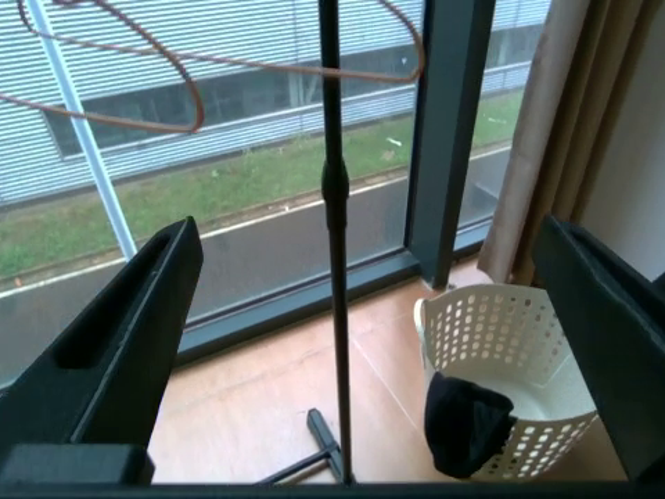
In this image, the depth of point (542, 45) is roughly 107.0 centimetres.
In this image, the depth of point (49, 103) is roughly 86.5 centimetres.
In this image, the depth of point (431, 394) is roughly 85.7 centimetres.
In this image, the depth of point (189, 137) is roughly 103.2 centimetres.
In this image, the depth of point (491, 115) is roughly 133.6 centimetres.
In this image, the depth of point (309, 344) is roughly 133.4 centimetres.
